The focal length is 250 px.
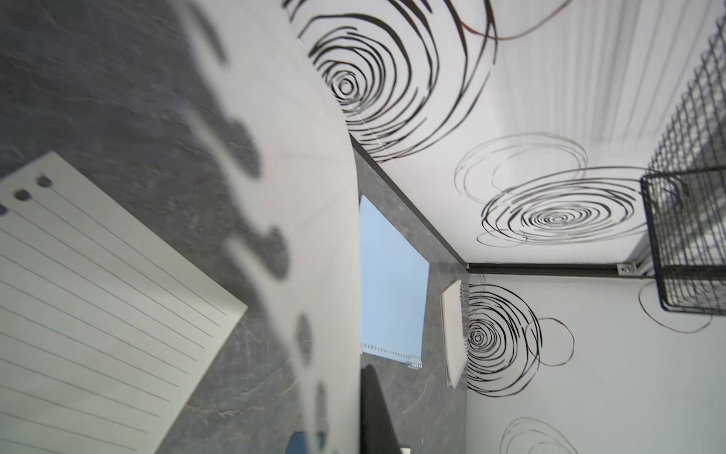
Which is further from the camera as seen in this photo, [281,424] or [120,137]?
[281,424]

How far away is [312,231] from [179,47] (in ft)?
0.569

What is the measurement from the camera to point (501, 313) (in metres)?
0.815

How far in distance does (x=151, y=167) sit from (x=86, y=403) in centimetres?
12.6

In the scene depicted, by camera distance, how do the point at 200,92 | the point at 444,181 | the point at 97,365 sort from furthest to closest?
the point at 444,181, the point at 200,92, the point at 97,365

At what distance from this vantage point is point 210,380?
0.184m

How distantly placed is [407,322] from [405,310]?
2.2cm

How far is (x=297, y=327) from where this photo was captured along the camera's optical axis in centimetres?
25.1

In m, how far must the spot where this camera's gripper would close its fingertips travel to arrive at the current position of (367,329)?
0.262

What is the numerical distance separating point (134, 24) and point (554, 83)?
0.377 m

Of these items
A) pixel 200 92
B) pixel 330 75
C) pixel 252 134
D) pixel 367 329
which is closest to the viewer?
pixel 200 92

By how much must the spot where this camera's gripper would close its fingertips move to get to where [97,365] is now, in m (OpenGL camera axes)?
(-0.142, -0.018, -0.041)

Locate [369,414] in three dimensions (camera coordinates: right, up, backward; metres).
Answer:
(0.002, -0.047, -0.069)

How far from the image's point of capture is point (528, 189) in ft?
1.517

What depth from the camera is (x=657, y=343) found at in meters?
0.615

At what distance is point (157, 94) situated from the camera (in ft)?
0.549

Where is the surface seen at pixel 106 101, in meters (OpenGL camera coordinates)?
(-0.147, 0.070, -0.147)

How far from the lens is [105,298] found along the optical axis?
140 millimetres

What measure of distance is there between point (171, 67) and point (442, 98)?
278 mm

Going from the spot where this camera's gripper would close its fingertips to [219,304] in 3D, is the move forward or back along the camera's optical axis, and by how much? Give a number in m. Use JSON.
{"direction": "forward", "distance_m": 0.096}

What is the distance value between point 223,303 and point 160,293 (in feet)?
0.139

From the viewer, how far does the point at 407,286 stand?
44.9 cm

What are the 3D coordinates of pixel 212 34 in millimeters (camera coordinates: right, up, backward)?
(-116, 143, -199)

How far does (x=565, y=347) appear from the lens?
70.4cm

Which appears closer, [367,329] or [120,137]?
[120,137]

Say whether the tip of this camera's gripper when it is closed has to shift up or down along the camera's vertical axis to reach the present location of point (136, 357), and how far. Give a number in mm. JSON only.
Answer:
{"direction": "down", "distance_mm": 20}

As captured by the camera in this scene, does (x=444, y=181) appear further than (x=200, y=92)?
Yes
